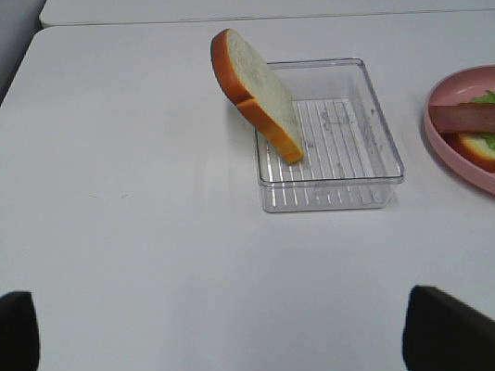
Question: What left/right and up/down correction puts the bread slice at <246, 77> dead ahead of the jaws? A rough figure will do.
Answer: The end effector points straight at the bread slice at <246, 77> after shifting 29 mm to the right and 27 mm up.

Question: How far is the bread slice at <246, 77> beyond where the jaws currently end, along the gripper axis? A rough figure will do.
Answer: The forward distance from the fingertips along the approach axis to the bread slice at <246, 77> is 346 mm.

